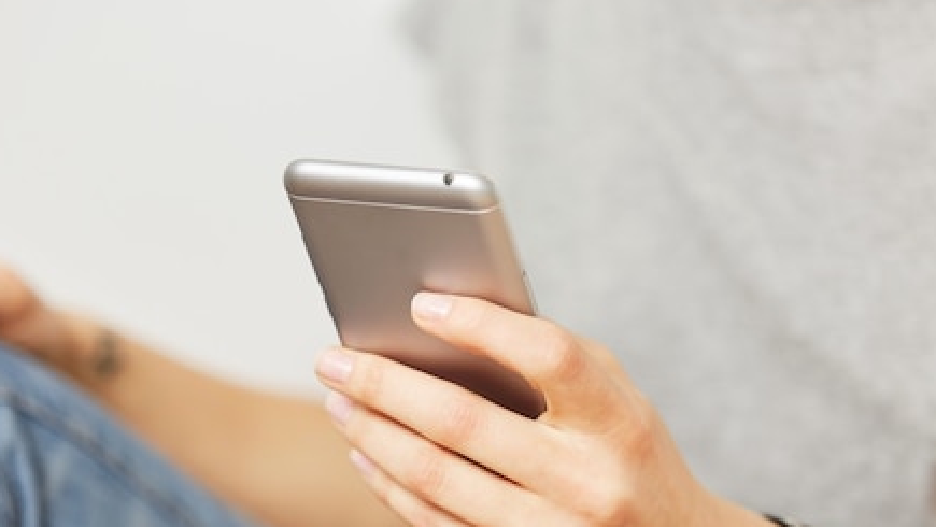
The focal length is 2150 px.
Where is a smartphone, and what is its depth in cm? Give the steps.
Location: (409, 259)
Endpoints: (308, 160), (543, 407)
Span in the image = sqrt((543 - 308)**2 + (407 - 160)**2) = 341 px
True span ~ 10.5 cm
Distance from the camera = focal length * true span / span in the image = 2150 * 10.5 / 341 = 66.2 cm
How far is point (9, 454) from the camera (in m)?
0.83
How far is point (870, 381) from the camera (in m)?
0.85
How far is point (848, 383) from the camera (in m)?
0.86
